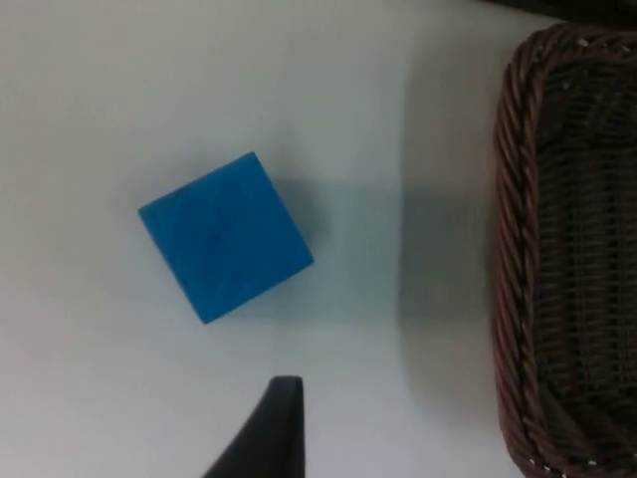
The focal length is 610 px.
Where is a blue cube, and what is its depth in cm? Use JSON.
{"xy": [225, 235], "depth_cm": 23.1}
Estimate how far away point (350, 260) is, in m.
0.289
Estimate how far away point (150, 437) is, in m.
0.261
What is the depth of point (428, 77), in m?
0.307
